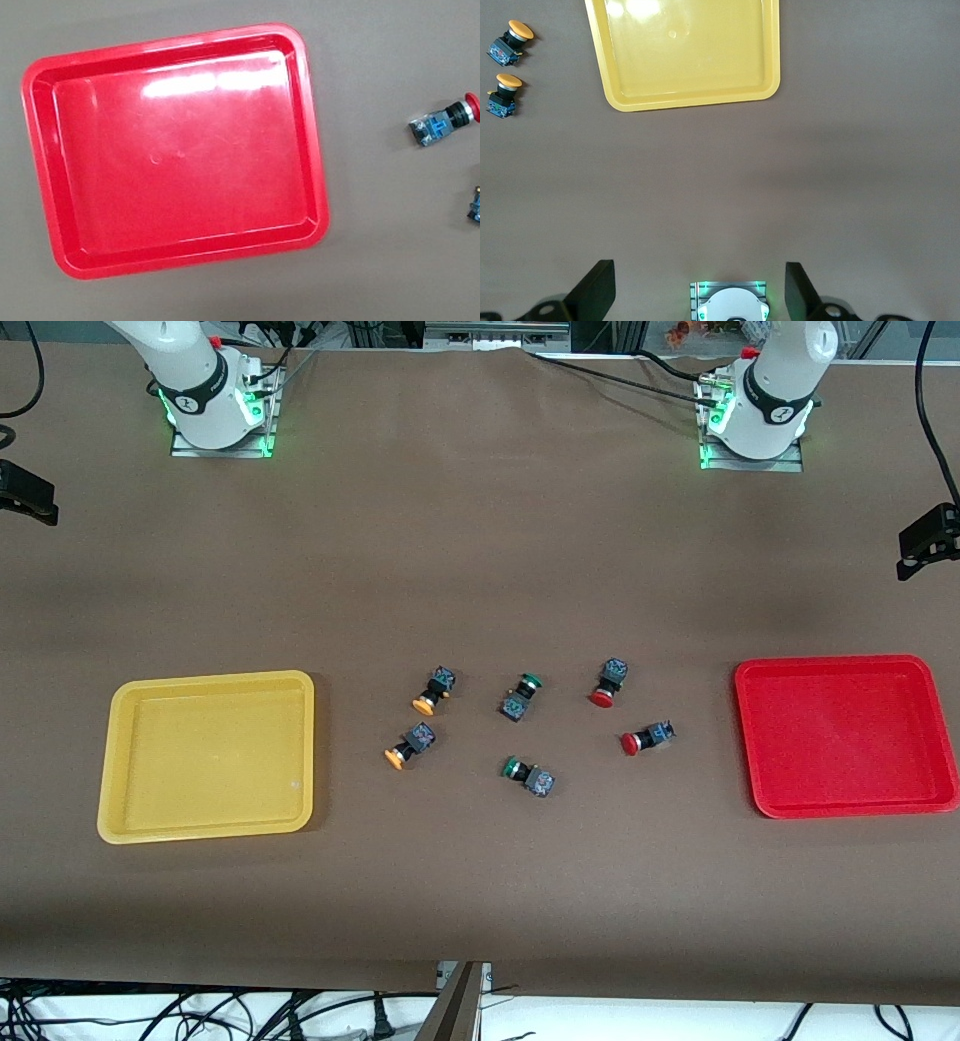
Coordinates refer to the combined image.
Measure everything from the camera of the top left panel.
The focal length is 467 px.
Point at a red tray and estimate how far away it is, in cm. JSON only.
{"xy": [178, 151], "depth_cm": 56.8}
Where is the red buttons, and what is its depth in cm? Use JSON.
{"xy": [445, 120], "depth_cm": 54.1}
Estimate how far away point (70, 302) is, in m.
0.593
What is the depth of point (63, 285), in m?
0.590
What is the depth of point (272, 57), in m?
0.555
